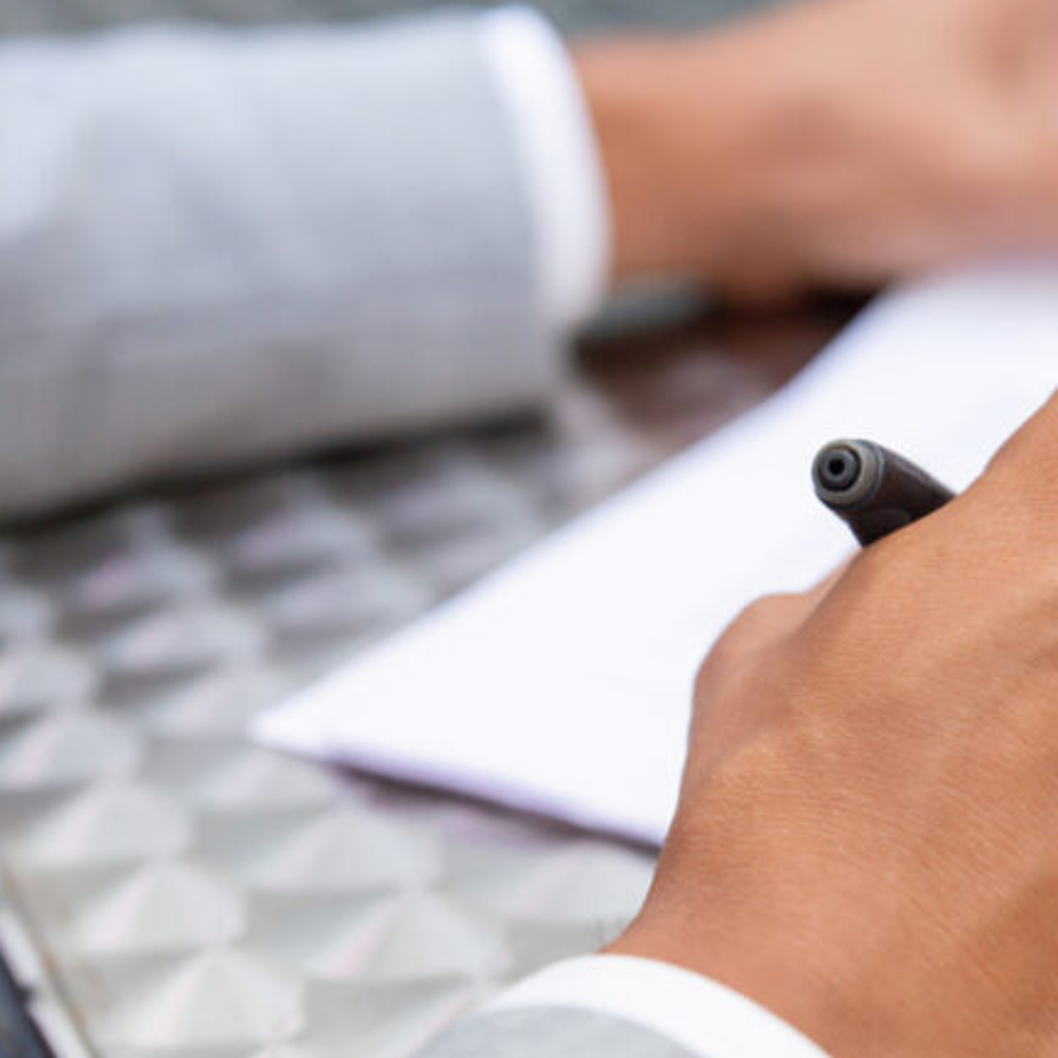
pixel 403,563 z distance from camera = 72.3 cm
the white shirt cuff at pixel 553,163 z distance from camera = 78.3 cm
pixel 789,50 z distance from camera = 81.1 cm
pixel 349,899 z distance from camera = 63.3 cm
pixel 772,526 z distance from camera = 69.0 cm
